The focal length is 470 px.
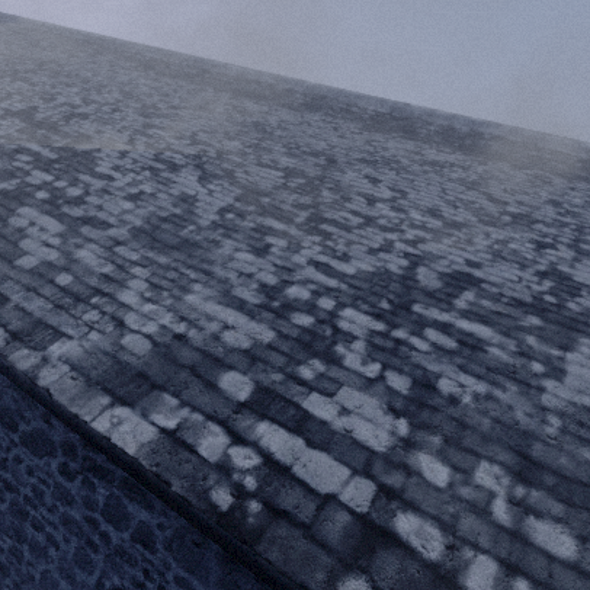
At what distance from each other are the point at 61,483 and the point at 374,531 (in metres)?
2.83

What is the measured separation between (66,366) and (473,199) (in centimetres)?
630

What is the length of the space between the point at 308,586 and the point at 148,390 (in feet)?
6.84

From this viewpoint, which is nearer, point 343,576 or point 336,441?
point 343,576

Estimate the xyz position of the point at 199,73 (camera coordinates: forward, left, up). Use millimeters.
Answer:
(11722, 2498, 5786)

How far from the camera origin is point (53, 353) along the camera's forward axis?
448 centimetres

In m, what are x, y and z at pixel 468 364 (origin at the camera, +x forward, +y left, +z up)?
(4.79, -1.70, -0.67)

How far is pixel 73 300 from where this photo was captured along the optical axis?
16.7ft

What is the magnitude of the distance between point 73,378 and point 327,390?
2.40 meters

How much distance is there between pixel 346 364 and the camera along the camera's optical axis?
15.3 ft

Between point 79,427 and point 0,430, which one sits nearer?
point 79,427

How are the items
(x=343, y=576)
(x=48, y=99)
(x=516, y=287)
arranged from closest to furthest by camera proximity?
(x=343, y=576) → (x=516, y=287) → (x=48, y=99)

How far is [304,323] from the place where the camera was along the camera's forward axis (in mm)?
5068

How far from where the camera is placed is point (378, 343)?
491cm

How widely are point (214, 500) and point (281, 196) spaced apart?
190 inches

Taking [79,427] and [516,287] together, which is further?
[516,287]

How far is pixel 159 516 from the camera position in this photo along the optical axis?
151 inches

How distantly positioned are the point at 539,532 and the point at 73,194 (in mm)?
6896

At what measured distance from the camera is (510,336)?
514 cm

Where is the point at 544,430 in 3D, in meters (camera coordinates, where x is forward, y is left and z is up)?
(4.25, -2.13, -1.16)

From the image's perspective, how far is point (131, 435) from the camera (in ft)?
12.8

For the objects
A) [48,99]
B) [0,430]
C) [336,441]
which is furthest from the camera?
[48,99]

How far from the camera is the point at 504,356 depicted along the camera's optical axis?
490 cm
